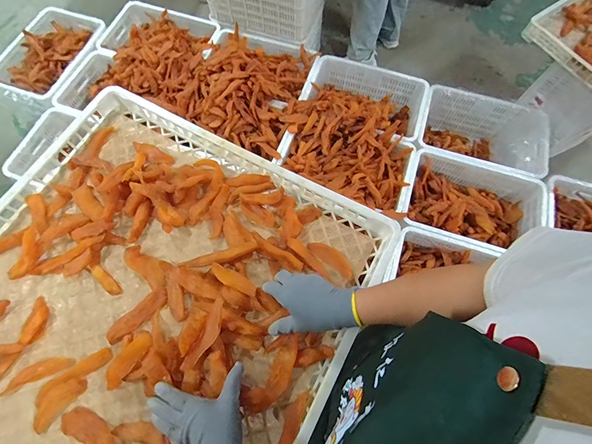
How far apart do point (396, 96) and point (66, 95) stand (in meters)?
1.549

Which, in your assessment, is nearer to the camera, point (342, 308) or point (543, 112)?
point (342, 308)

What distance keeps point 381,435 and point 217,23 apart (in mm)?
1814

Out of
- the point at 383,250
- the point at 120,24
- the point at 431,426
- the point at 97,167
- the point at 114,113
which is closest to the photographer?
the point at 431,426

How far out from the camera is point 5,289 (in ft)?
1.819

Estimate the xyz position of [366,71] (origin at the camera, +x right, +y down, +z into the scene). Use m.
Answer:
(0.334, -0.708, 1.469)

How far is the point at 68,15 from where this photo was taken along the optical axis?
1584mm

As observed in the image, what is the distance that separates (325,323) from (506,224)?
1.187 m

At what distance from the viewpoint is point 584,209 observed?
3.866 feet

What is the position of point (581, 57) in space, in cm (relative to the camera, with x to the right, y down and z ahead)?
(96.8, -55.6, 105.5)

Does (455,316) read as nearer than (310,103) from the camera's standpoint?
Yes

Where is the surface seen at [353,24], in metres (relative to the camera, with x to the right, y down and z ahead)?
(0.300, -1.039, 1.638)

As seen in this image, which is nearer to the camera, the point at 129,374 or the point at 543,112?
the point at 129,374

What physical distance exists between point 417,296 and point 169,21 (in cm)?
186.5

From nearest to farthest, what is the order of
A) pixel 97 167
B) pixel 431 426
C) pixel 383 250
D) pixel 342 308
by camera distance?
pixel 431 426 → pixel 342 308 → pixel 383 250 → pixel 97 167

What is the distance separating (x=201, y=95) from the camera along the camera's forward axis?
1.333 meters

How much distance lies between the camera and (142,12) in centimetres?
160.3

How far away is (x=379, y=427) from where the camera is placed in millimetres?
246

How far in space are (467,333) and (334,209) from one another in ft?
1.326

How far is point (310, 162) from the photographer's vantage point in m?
1.285

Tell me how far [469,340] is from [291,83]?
1.436 metres

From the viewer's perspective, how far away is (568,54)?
1.072m

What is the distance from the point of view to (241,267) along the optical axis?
0.565 meters
